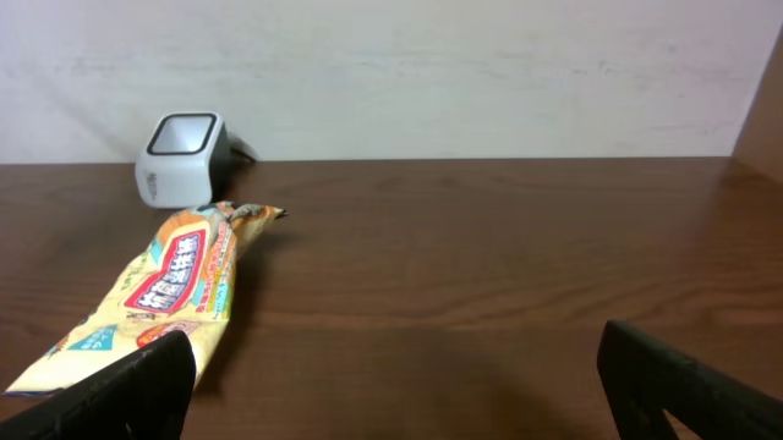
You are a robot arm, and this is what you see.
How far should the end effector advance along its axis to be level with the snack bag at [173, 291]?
approx. 0.184m
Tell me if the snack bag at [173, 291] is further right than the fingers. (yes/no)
no
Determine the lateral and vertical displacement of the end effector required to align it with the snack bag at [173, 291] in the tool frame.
0.169m to the left, 0.109m down
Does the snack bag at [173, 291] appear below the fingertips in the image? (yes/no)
no
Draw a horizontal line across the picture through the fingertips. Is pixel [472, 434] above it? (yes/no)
no
